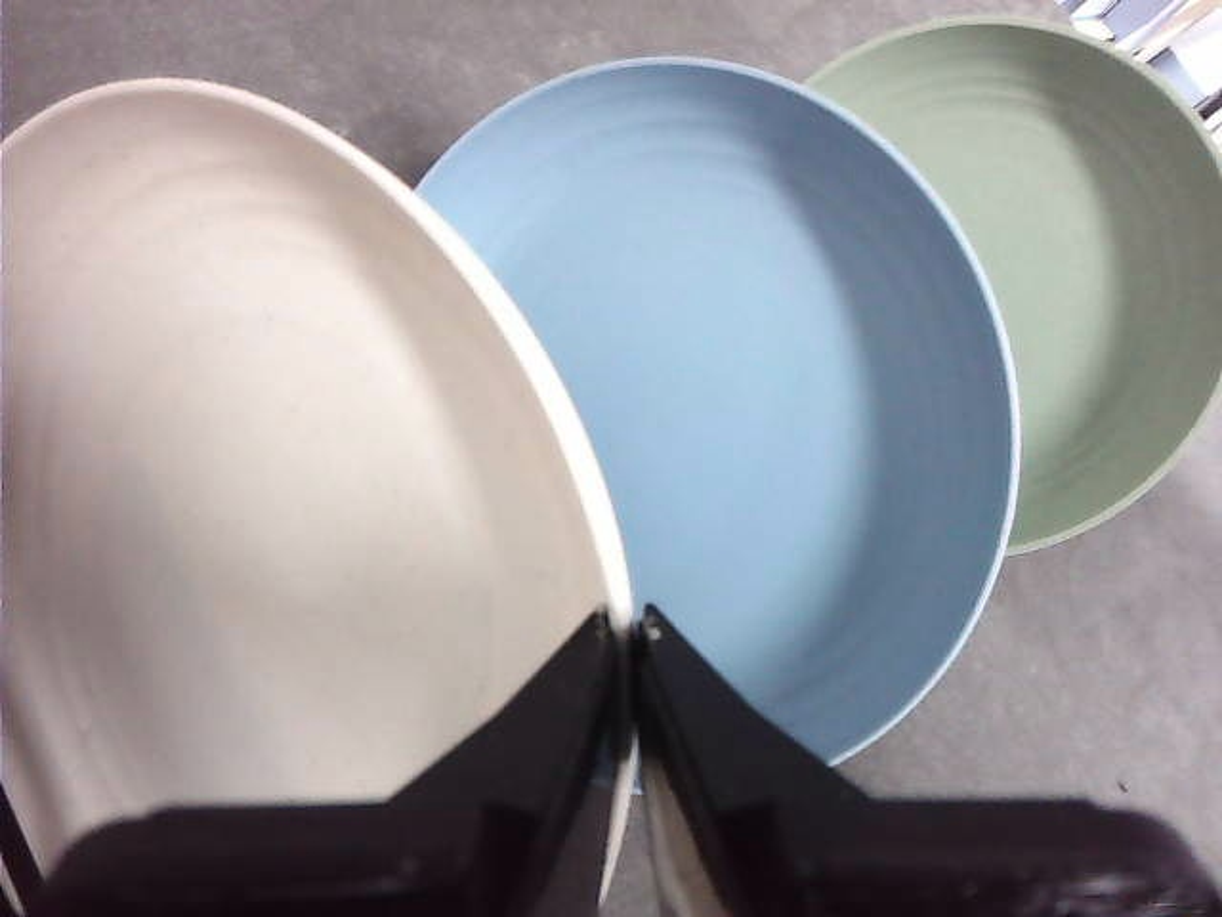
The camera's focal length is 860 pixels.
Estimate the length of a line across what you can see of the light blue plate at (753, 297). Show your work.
Real span: about 18.0 cm
Edges: (612, 63), (936, 677)
Span in the image = sqrt((936 - 612)^2 + (677 - 63)^2) = 694 px
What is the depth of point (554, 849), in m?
0.081
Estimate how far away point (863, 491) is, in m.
0.238
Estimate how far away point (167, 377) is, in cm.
18.1
